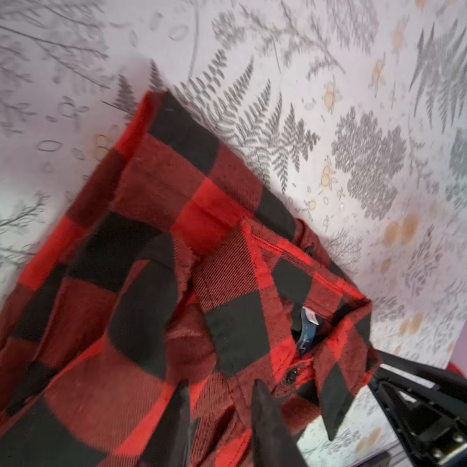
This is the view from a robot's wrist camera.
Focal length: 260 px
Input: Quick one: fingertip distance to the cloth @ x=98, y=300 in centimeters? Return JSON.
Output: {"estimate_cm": 7.9}
